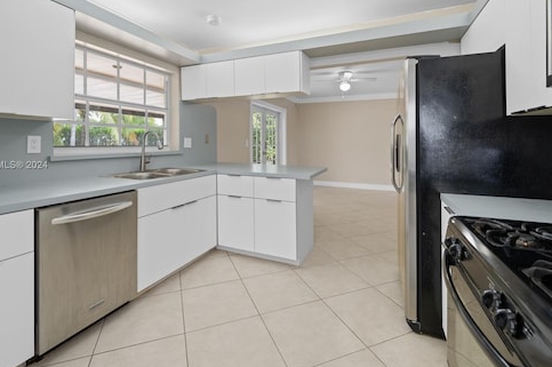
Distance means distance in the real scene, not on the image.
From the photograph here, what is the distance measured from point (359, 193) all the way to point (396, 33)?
4.61 m

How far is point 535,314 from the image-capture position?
544 mm

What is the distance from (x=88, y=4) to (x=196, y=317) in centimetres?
235

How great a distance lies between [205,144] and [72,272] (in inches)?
95.2

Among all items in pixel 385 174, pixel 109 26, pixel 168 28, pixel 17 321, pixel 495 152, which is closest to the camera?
pixel 17 321

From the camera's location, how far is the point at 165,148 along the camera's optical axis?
317 cm

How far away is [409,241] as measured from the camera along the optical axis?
176 centimetres

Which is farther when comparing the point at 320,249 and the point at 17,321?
the point at 320,249

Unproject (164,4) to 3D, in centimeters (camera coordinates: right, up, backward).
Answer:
(-105, 168, -242)

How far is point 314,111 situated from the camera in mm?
7595

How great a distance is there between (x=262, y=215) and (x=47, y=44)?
6.73 ft

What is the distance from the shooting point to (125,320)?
184 centimetres

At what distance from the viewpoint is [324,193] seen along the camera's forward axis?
21.8 feet

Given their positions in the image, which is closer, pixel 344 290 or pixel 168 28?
pixel 344 290

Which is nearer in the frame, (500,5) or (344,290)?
(500,5)

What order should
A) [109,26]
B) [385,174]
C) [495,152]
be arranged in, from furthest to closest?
[385,174] > [109,26] > [495,152]

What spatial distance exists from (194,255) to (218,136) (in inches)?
78.3

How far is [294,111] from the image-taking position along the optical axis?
7.48 meters

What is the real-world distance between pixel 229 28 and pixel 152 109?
1.25 meters

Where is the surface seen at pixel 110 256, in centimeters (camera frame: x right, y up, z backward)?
(-107, -46, -177)

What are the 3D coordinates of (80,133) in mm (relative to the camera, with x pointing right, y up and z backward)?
(-1724, 448, -2341)

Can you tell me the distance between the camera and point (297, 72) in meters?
2.77

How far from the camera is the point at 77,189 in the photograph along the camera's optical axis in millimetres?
1631
